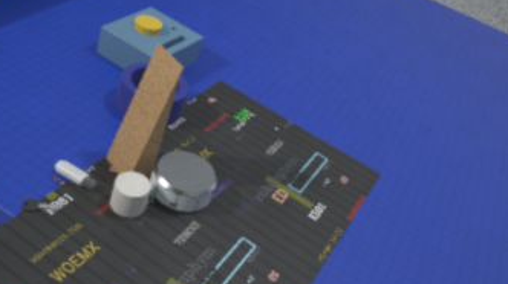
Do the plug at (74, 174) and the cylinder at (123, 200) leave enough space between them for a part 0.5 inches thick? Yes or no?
yes
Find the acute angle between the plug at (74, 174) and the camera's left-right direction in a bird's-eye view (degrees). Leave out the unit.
24
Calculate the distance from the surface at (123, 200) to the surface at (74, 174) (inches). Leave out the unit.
3.0
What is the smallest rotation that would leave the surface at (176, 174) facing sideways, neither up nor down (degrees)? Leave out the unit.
90
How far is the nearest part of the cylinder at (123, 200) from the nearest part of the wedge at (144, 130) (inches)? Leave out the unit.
0.6
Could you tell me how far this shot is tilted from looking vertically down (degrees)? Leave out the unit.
54
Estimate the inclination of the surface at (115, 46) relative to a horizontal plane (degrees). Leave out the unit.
89
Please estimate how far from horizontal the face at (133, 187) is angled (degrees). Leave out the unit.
1
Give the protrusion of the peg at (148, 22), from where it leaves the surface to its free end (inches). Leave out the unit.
0.5
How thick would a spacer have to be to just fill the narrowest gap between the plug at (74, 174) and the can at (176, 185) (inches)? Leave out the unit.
2.7
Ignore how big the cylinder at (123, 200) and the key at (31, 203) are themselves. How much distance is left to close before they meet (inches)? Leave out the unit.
2.5
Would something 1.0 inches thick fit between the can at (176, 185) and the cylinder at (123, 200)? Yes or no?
no
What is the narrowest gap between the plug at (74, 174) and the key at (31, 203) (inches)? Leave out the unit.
1.7
